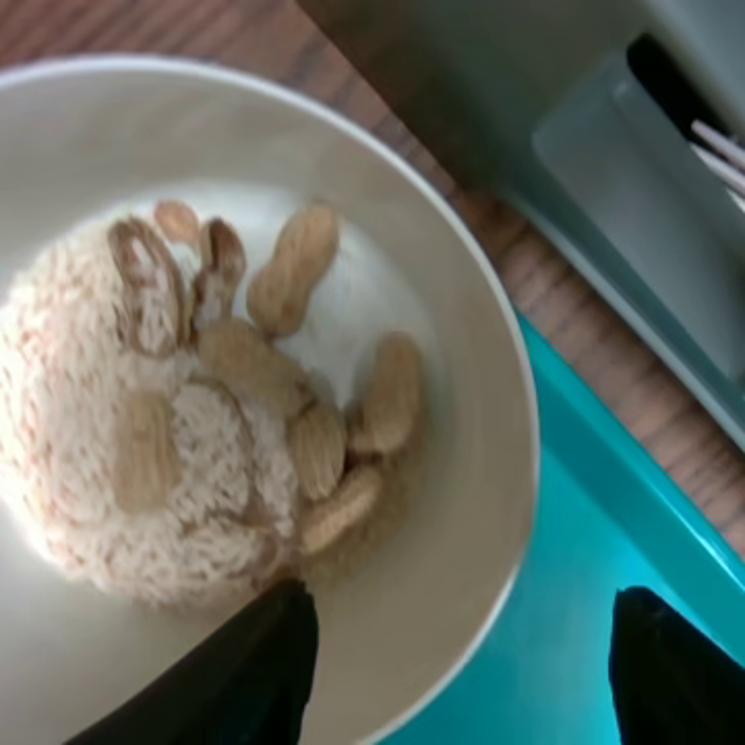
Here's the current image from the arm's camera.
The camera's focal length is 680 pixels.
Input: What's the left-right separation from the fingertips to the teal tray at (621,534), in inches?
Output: 1.5 to the right
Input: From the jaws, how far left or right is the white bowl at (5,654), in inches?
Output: 3.3 to the left
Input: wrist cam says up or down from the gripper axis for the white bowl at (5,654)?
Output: down
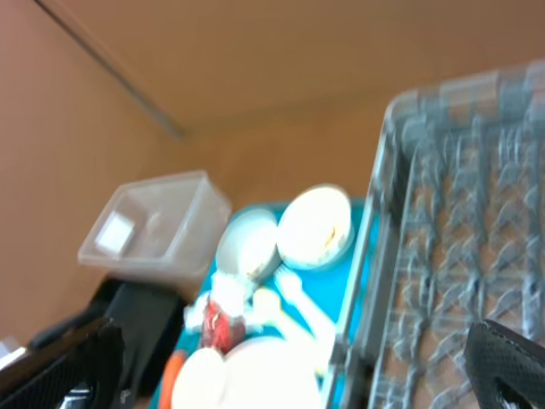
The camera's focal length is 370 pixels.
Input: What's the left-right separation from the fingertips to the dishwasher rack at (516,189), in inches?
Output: 10.2 to the right
